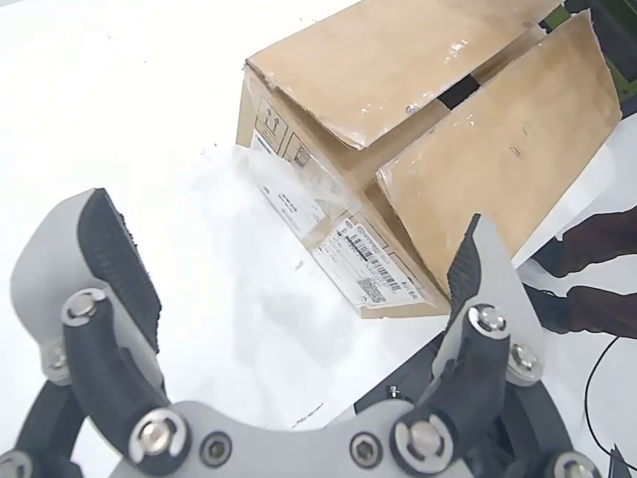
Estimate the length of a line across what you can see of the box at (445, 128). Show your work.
True span ≈ 23.8 cm
Edges: (348, 8), (530, 234)
Span in pixels = √((530 - 348)² + (234 - 8)²) = 290 px
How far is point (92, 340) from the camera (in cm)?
7.1
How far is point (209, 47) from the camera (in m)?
0.452
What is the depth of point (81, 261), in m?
0.082
